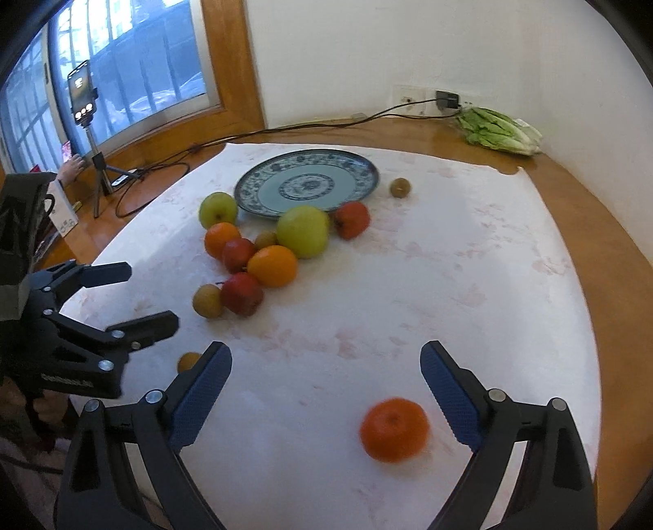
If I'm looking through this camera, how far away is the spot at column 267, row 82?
45.9 cm.
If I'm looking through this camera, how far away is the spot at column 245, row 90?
45.4 cm.
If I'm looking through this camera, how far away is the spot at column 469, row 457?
10.1 cm.
